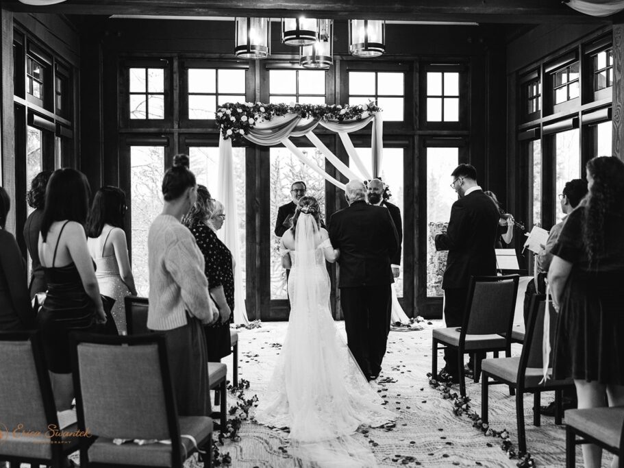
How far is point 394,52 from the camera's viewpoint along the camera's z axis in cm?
939

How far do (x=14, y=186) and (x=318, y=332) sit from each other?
9.81 ft

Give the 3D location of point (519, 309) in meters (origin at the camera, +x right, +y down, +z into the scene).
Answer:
(2.41, 0.88, 7.70)

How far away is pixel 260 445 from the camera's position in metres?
4.17

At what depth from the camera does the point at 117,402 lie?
8.63 feet

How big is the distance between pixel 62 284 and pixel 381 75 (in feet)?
22.9

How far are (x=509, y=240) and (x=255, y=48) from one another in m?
3.14

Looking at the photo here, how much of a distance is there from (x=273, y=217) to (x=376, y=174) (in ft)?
5.14

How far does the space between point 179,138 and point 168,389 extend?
7029mm

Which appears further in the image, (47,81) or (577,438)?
(47,81)

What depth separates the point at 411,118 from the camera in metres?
9.49

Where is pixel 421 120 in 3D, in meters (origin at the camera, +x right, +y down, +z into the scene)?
(1.57, -1.63, 9.50)

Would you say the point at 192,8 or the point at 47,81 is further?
the point at 47,81

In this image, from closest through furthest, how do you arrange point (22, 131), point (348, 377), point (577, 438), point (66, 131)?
1. point (577, 438)
2. point (348, 377)
3. point (22, 131)
4. point (66, 131)

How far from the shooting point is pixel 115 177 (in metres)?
9.09

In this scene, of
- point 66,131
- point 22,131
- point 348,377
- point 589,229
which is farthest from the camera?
point 66,131

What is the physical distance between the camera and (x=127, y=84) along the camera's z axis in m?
9.19

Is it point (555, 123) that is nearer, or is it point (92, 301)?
point (92, 301)

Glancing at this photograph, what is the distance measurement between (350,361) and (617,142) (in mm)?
3221

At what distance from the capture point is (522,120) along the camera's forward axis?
9.06 metres

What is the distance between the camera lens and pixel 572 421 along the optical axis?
10.1ft

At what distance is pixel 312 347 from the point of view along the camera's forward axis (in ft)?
15.1

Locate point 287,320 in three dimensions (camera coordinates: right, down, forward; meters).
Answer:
(-0.34, 1.21, 9.32)
